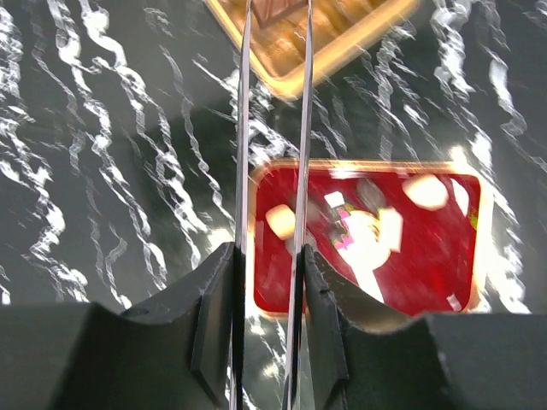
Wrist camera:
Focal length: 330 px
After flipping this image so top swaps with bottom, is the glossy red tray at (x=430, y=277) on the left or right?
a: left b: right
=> b
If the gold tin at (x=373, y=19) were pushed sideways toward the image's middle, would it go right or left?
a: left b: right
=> a
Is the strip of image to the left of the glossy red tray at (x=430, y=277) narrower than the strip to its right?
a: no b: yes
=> a
